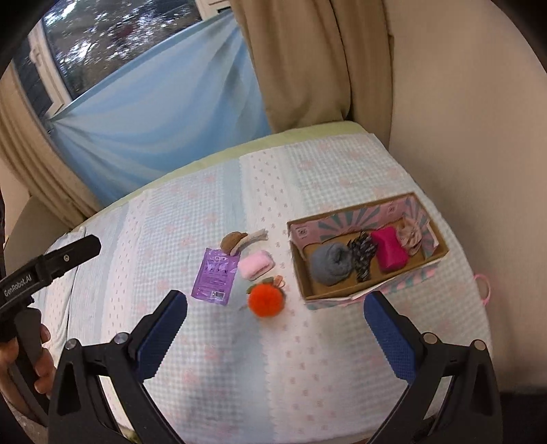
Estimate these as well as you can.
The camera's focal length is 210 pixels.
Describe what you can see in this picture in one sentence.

My gripper is over a pale patterned cloth on which a few small items, including a purple one and an orange one, lie beside a cardboard box holding several soft-looking bundles, with curtains and a blue cloth behind.

Would a ruler show the object seen at (266,301) as wider than 5.5 inches? Return a boolean.

False

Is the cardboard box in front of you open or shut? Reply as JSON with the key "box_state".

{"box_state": "open"}

Estimate the distance from the camera to the object seen at (266,301). (in inches) Tell me briefly.

Around 16 inches.

Say the depth of the cardboard box seen at (297,259). (in inches) Answer in a sentence.

I'd estimate 16 inches.

